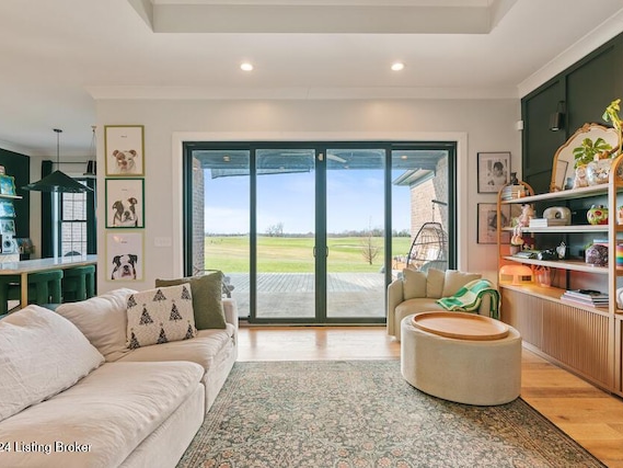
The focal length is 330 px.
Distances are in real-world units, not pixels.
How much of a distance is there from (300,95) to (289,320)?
2805 millimetres

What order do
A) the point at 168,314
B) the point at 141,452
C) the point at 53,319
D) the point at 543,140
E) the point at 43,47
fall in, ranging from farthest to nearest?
the point at 543,140 → the point at 43,47 → the point at 168,314 → the point at 53,319 → the point at 141,452

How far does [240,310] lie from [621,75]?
4510mm

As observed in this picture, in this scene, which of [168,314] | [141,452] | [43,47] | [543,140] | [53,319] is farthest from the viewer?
[543,140]

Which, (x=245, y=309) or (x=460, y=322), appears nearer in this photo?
(x=460, y=322)

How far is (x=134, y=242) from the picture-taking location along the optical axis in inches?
160

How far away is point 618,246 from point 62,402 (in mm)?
3587

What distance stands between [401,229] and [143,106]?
351 cm

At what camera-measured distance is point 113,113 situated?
4046mm

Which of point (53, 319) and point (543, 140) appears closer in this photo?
point (53, 319)

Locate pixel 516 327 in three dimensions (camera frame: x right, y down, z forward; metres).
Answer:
(2.19, 0.99, 3.51)

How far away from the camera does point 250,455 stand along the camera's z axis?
183cm

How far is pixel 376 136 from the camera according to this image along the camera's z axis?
408cm

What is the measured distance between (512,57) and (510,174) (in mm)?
1310

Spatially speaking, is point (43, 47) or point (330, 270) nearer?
point (43, 47)

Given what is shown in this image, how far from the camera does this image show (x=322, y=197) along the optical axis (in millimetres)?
4306

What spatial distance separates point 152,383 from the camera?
1.75 meters

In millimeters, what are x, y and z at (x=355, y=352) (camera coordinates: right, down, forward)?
(444, 1190, 3347)

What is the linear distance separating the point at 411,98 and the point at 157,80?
2967mm

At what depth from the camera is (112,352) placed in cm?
226

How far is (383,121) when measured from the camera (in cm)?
408

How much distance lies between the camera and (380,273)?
171 inches

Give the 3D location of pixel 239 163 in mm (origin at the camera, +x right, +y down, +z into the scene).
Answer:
(-943, -918, 4405)
